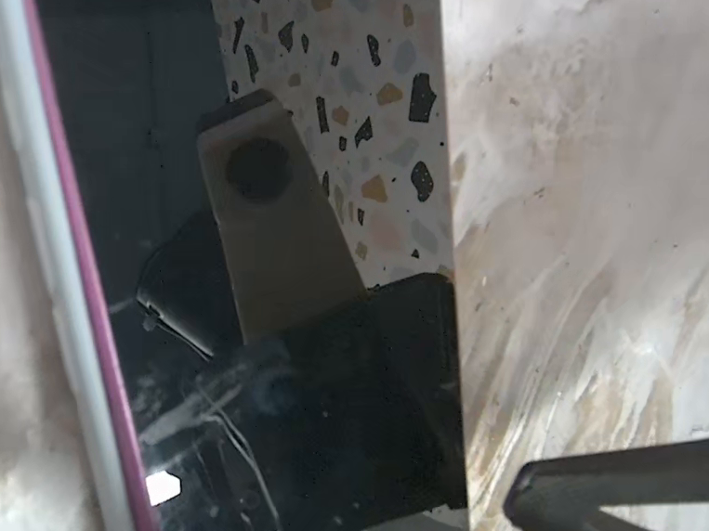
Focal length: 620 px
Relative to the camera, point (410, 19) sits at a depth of 108mm.
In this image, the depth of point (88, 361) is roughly 81mm.
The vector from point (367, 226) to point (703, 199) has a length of 200mm.
